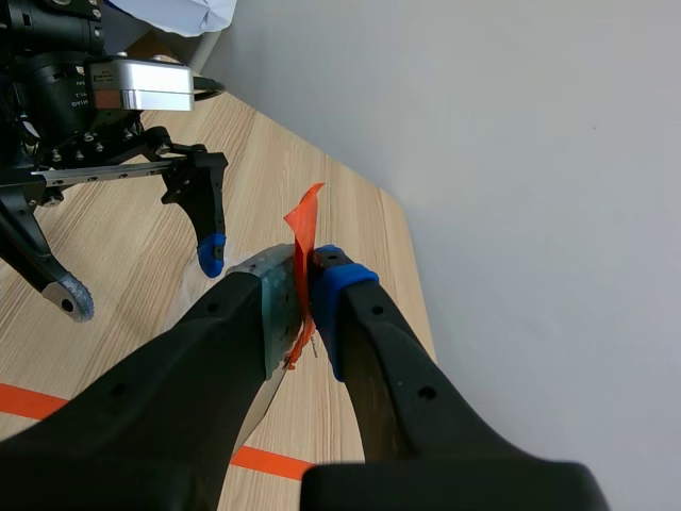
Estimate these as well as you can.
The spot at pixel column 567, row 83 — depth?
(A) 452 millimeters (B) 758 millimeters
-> (B)
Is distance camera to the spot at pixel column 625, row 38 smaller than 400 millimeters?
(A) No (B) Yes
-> (A)
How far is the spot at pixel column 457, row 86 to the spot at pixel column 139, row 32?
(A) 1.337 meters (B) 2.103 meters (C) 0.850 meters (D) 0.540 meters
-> (C)
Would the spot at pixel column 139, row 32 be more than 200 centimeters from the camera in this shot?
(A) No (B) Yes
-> (A)
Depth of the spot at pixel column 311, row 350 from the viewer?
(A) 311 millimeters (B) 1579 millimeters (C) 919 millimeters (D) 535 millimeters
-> (D)
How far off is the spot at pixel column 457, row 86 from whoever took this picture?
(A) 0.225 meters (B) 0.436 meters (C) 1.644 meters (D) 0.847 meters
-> (D)
